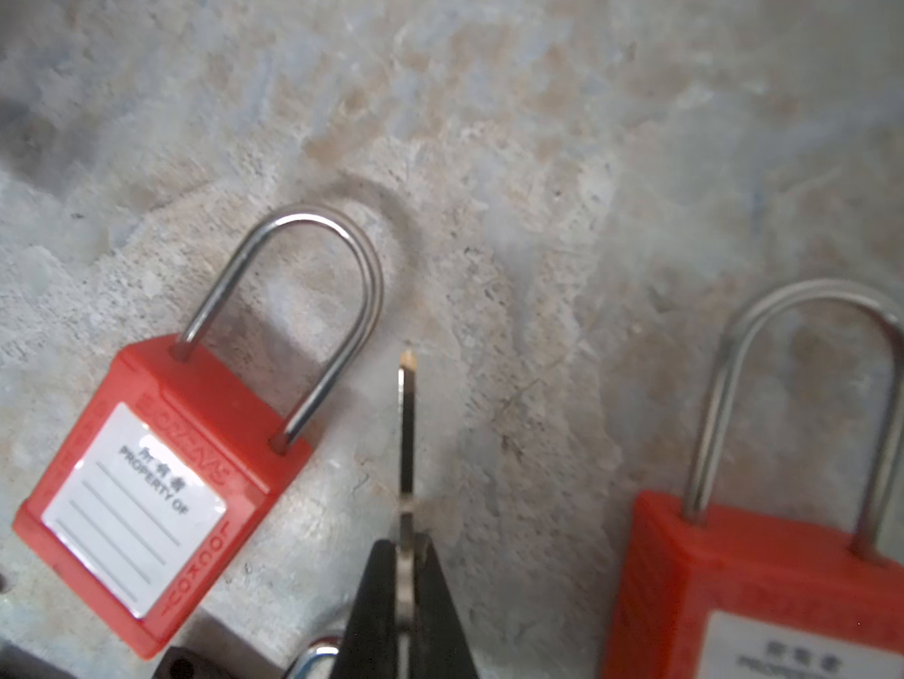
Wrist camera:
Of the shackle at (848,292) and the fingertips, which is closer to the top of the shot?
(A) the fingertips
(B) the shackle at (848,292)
B
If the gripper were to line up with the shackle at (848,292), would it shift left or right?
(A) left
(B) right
B
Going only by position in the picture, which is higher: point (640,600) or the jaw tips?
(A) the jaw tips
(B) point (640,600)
A
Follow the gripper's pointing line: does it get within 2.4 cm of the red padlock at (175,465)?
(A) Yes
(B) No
B
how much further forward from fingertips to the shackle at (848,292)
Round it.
1 cm
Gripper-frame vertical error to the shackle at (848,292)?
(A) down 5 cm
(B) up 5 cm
B
